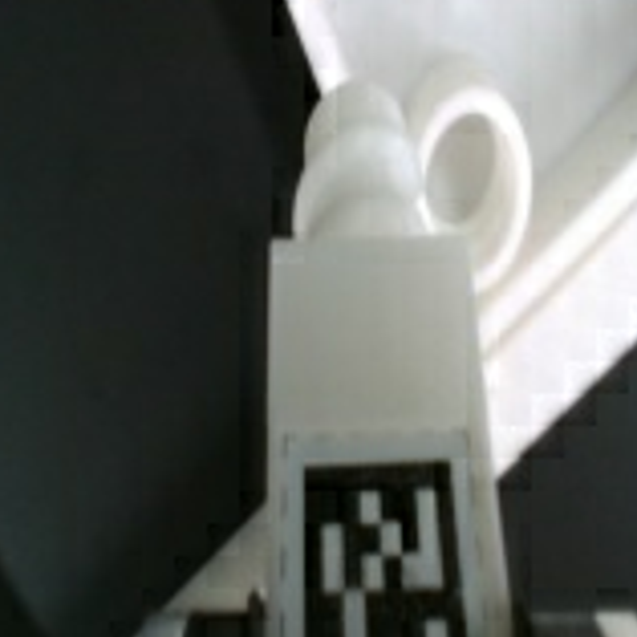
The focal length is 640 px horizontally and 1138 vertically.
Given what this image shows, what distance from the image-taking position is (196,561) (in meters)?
0.237

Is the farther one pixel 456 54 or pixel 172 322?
pixel 172 322

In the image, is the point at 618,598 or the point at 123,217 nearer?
the point at 123,217

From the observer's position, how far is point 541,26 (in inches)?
7.34

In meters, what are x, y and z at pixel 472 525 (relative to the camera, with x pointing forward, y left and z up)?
(0.076, -0.018, -0.014)

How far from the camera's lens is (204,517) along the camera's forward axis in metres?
0.233

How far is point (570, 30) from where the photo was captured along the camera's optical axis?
187 mm

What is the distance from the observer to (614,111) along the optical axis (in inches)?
7.38

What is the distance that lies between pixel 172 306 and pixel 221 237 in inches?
0.86

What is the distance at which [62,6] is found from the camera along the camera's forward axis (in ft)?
0.633

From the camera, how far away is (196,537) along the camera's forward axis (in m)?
0.235

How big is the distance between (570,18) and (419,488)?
139mm

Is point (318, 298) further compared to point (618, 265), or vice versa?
point (618, 265)

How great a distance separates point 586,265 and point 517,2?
4.8 centimetres

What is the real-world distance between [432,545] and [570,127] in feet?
0.463

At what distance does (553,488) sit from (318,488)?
0.172m

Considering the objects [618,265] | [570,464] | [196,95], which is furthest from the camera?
[570,464]

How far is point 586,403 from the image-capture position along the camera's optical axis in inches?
8.62

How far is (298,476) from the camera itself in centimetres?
7.8

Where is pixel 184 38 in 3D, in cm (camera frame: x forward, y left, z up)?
(19.4, 4.0, 4.7)

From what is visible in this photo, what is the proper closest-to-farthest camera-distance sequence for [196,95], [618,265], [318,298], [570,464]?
1. [318,298]
2. [618,265]
3. [196,95]
4. [570,464]

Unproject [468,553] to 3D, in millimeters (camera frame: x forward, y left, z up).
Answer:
(75, -18, -16)

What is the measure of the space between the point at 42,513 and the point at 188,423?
0.057 metres
